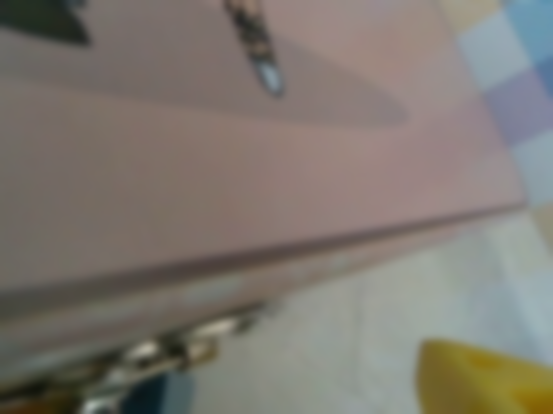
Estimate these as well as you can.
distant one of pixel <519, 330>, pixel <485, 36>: pixel <485, 36>
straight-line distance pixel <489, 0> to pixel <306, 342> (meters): 0.614
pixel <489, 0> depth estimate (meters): 0.597
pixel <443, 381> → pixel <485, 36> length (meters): 0.645
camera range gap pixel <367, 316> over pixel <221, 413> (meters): 0.074
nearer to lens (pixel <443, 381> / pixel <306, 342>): pixel <443, 381>
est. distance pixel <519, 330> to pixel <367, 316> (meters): 0.222
